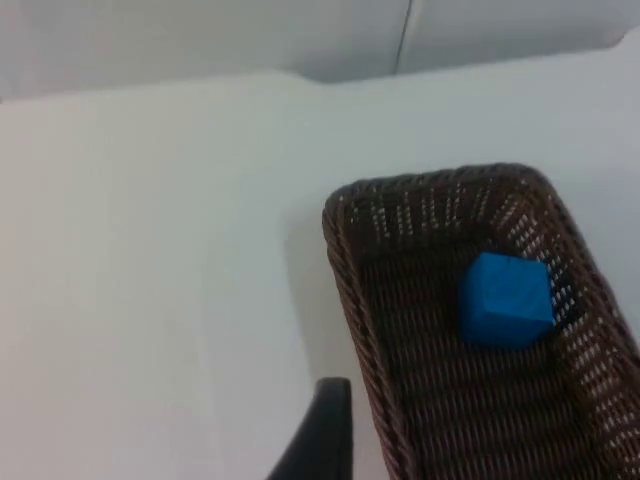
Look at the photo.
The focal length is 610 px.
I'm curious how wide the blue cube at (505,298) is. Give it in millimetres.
around 70 mm
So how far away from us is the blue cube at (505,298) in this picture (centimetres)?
around 43.2 cm
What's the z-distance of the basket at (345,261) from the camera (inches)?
around 17.1 in
